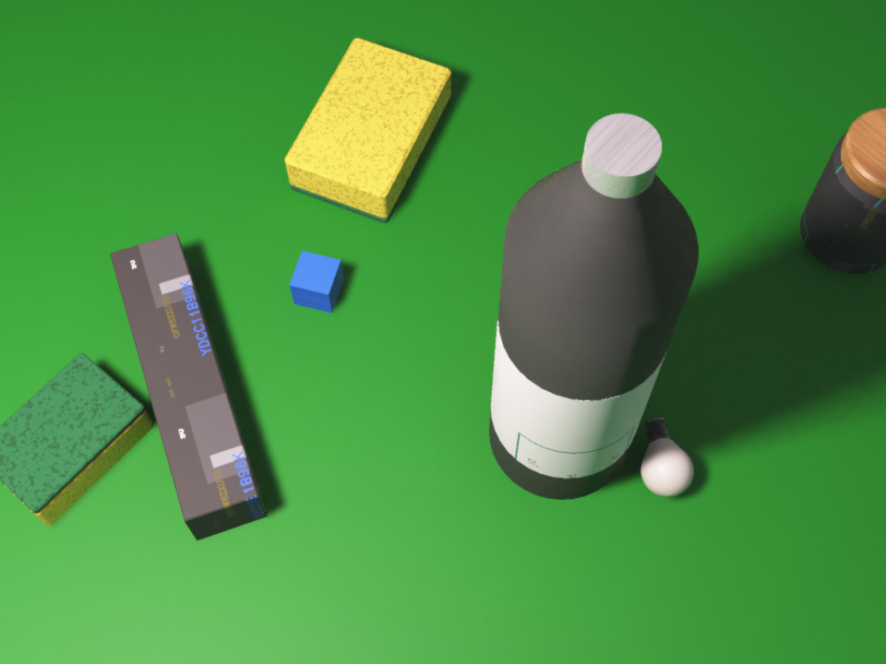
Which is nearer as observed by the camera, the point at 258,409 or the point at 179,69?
the point at 258,409

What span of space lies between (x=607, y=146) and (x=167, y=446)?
0.355 m

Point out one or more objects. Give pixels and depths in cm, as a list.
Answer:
- box (187, 388): 72.9 cm
- bottle (587, 311): 52.5 cm

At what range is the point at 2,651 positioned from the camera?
700 mm

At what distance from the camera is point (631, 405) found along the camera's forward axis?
625mm

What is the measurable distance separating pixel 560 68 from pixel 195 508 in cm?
41.6

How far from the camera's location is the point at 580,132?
0.858m

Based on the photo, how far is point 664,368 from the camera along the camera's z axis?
2.550ft

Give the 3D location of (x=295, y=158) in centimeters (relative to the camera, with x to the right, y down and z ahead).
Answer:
(-9.8, -11.6, 80.7)

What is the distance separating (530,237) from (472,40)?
40.5 cm

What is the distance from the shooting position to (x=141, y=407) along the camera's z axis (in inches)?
28.84

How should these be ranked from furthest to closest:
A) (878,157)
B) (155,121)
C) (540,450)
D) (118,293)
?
1. (155,121)
2. (118,293)
3. (878,157)
4. (540,450)

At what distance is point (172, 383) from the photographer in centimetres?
73.0

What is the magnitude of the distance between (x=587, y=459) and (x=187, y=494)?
23.0cm

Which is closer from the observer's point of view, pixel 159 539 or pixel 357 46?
pixel 159 539

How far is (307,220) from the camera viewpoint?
0.827 m

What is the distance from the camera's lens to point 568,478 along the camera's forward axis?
70.3 cm

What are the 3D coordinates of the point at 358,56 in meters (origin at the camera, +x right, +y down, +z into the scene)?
(-0.059, -0.192, 0.844)
